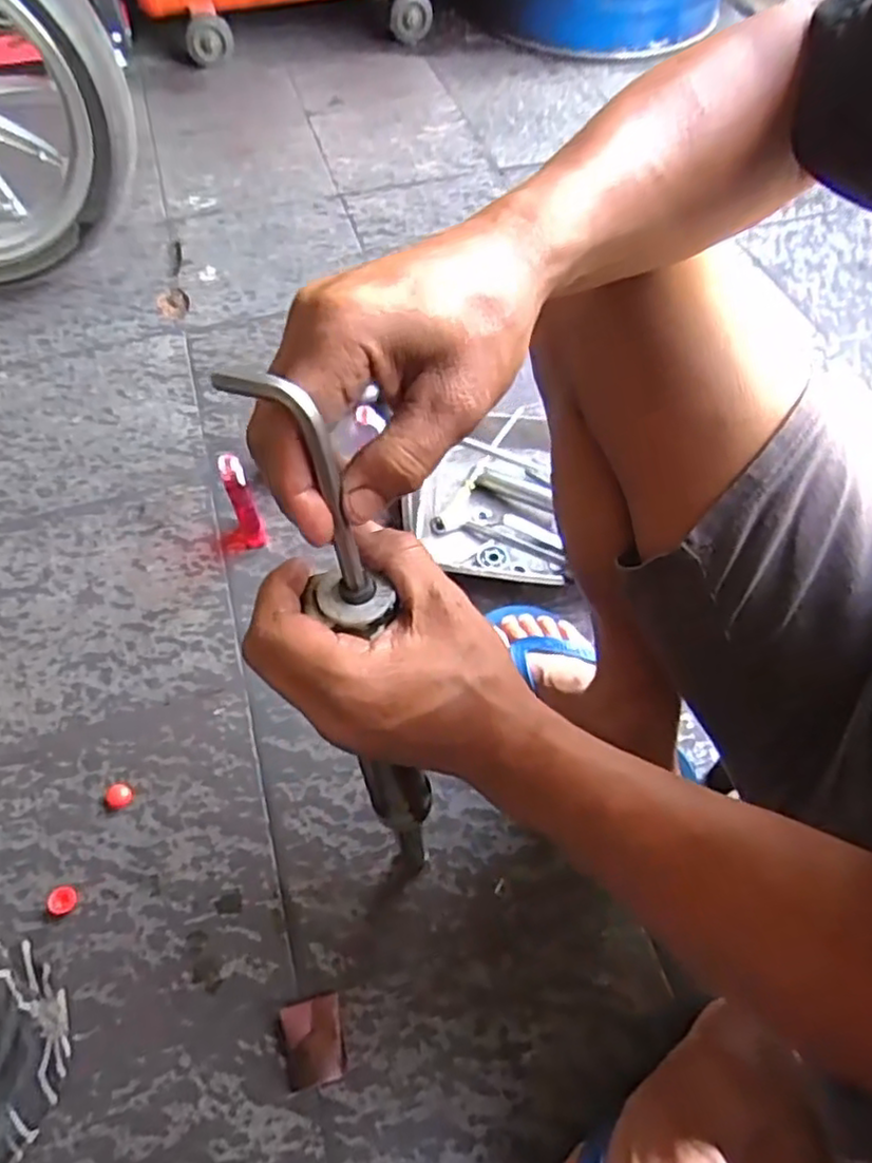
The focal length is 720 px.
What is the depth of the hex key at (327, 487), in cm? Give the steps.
Edge pixels: (222, 372), (368, 598)
Real span ≈ 10.1 cm
Span in the image = √((368 - 222)² + (598 - 372)²) = 269 px
Distance = focal length · real span / span in the image = 720 · 10.1 / 269 = 27.0 cm
